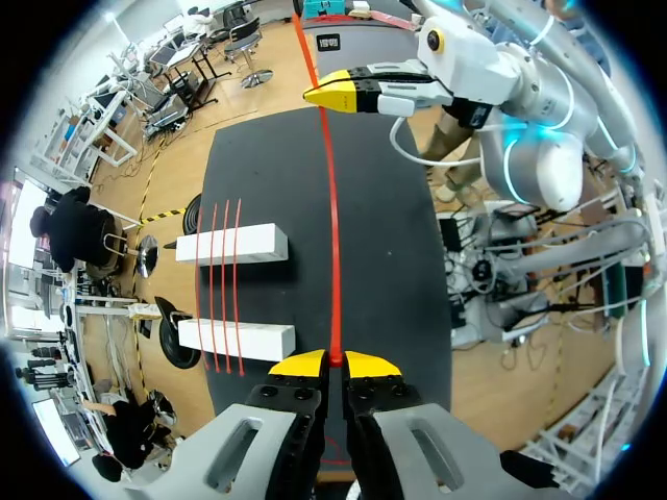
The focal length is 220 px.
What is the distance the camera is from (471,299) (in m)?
1.094

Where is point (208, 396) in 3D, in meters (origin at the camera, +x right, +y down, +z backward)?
(-0.960, 1.032, -1.186)

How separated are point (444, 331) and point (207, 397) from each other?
1.658 metres

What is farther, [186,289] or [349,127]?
[186,289]

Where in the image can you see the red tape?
[334, 230]

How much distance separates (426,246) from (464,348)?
1069 mm

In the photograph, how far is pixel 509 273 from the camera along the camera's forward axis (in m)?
0.934

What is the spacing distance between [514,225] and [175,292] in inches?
92.46

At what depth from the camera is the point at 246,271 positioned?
547 millimetres

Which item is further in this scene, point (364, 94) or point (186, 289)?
point (186, 289)

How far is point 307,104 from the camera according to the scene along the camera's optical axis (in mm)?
1586

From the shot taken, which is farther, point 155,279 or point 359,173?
point 155,279

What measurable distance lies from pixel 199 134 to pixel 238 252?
2.024 m

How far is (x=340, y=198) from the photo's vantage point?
1.869 ft

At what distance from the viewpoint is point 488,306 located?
97.6 cm

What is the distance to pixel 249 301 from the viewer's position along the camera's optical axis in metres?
0.532

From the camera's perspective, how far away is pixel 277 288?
536 mm

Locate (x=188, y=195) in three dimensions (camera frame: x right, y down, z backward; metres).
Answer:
(-1.259, -0.520, -1.486)
